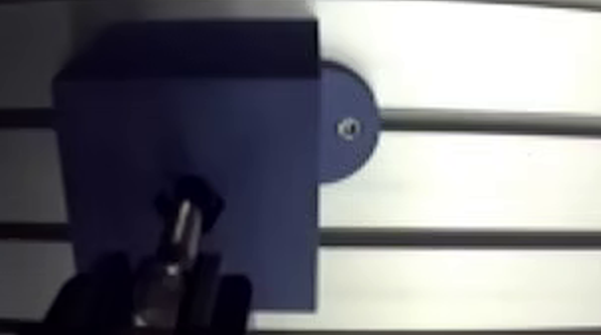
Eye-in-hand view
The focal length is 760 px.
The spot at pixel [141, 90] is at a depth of 20.2 cm.
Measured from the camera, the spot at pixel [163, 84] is 20.2 cm away.
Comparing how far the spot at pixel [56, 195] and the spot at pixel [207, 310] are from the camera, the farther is the spot at pixel [56, 195].
